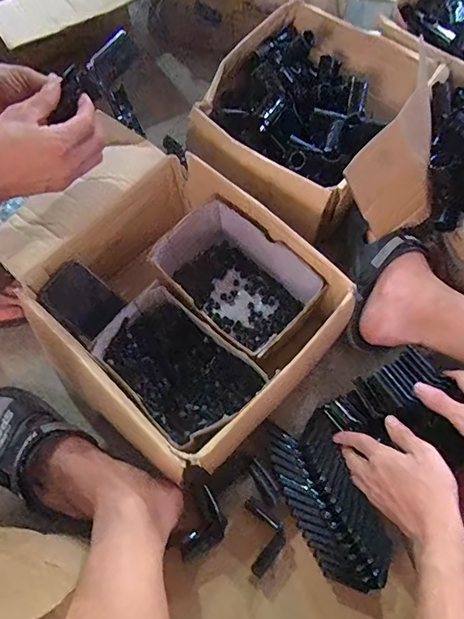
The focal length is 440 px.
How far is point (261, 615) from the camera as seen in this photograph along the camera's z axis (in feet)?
1.692

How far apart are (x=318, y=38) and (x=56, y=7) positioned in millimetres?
460

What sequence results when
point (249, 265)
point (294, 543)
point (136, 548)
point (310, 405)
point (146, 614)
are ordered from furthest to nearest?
point (249, 265), point (310, 405), point (294, 543), point (136, 548), point (146, 614)

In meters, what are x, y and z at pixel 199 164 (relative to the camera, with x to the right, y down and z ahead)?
(-0.045, -0.205, 0.623)

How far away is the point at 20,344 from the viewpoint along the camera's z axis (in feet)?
2.139

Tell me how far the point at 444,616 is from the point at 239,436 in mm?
233

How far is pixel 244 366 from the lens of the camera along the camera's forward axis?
0.564m

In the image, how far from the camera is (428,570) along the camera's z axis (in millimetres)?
367

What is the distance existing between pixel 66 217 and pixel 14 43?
0.372m

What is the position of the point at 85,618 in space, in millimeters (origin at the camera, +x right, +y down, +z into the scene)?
(-121, 256, 366)

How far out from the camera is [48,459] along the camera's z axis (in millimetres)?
529

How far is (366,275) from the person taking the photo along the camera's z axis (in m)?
0.618

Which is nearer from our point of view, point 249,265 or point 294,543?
point 294,543

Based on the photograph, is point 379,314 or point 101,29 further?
point 101,29

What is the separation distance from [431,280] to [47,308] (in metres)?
0.497

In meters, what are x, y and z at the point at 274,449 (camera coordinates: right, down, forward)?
(0.054, 0.178, 0.564)

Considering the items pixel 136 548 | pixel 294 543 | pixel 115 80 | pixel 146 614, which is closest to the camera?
pixel 146 614

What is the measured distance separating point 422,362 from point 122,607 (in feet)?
1.363

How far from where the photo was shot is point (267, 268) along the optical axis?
66.1 cm

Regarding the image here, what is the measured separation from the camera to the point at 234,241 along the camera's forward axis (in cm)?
69.2

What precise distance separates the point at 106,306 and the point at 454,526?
0.467 metres

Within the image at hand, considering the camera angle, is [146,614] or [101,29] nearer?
[146,614]

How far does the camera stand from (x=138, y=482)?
50.7 cm
